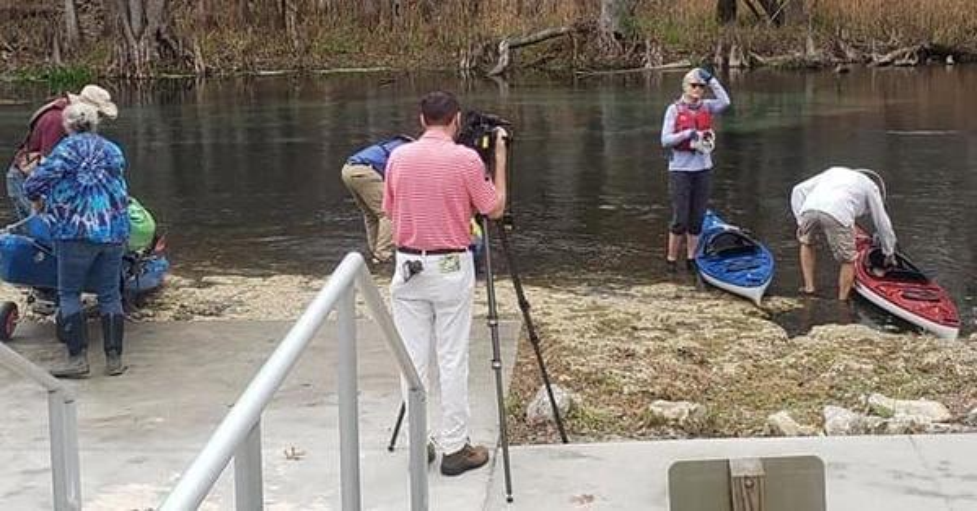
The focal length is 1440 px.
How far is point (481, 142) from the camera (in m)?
6.297
